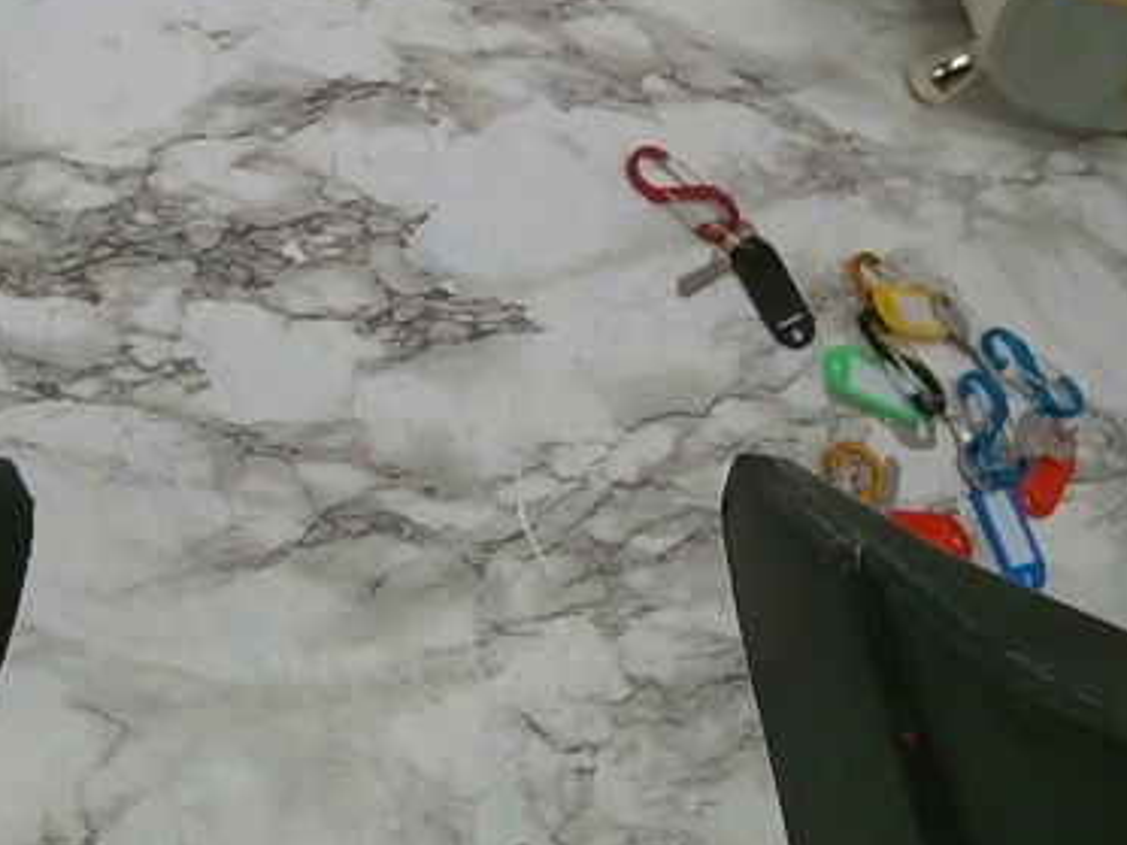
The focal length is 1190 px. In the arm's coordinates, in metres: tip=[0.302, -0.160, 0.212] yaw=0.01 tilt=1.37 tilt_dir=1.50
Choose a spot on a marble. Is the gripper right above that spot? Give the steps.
Marble: pixel (92, 40)
Where the gripper would land: (118, 734)
Gap right in the picture ≈ -0.035 m
Gap up in the picture ≈ 0.220 m
Picture right, in the arm's axes = (cos(yaw), sin(yaw)) = (cos(0.01), sin(0.01)) = (1.000, 0.010)
Picture up, in the arm's axes = (-sin(yaw), cos(yaw)) = (-0.010, 1.000)
Move = gap right · picture right + gap up · picture up = -0.035 · (1.000, 0.010) + 0.220 · (-0.010, 1.000) = (-0.037, 0.220) m
Target = tip + move = (0.302, -0.160) + (-0.037, 0.220) = (0.265, 0.060) m
Length of the move = √((-0.037)² + 0.220²) = 0.223 m
Lined up (within 0.02 m)? 0.223 ≥ 0.02, so no
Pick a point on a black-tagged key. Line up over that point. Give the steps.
Black-tagged key: pixel (758, 261)
Where the gripper would land: (118, 734)
Gap right in the picture ≈ 0.227 m
Gap up in the picture ≈ 0.191 m
Picture right, in the arm's axes = (cos(yaw), sin(yaw)) = (cos(0.01), sin(0.01)) = (1.000, 0.010)
Picture up, in the arm's axes = (-sin(yaw), cos(yaw)) = (-0.010, 1.000)
Move = gap right · picture right + gap up · picture up = 0.227 · (1.000, 0.010) + 0.191 · (-0.010, 1.000) = (0.225, 0.193) m
Target = tip + move = (0.302, -0.160) + (0.225, 0.193) = (0.527, 0.033) m
Length of the move = √(0.225² + 0.193²) = 0.296 m
Lined up to begin with (within 0.02 m)? 0.296 ≥ 0.02, so no
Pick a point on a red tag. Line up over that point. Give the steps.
Red tag: pixel (1046, 486)
Where the gripper would land: (118, 734)
Gap right in the picture ≈ 0.355 m
Gap up in the picture ≈ 0.113 m
Picture right, in the arm's axes = (cos(yaw), sin(yaw)) = (cos(0.01), sin(0.01)) = (1.000, 0.010)
Picture up, in the arm's axes = (-sin(yaw), cos(yaw)) = (-0.010, 1.000)
Move = gap right · picture right + gap up · picture up = 0.355 · (1.000, 0.010) + 0.113 · (-0.010, 1.000) = (0.354, 0.117) m
Target = tip + move = (0.302, -0.160) + (0.354, 0.117) = (0.656, -0.043) m
Length of the move = √(0.354² + 0.117²) = 0.373 m
Lined up to begin with (within 0.02 m)? 0.373 ≥ 0.02, so no
